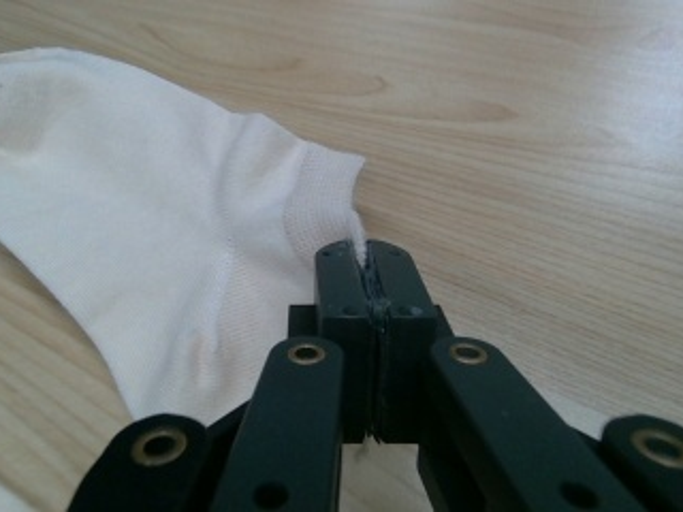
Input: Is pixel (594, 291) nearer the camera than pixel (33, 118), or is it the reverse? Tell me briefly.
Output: pixel (594, 291)
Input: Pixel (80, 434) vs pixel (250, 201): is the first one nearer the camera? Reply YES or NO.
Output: YES
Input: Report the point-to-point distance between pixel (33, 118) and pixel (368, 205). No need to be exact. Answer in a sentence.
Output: That's roughly 134 millimetres.
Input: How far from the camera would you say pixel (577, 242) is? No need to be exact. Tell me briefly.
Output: 141 millimetres, roughly.
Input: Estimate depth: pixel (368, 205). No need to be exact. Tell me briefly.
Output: Estimated at 157 millimetres.
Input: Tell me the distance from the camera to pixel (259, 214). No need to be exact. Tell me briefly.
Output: Estimated at 144 millimetres.
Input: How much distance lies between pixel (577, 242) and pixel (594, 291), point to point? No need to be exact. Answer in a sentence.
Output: The distance is about 17 millimetres.
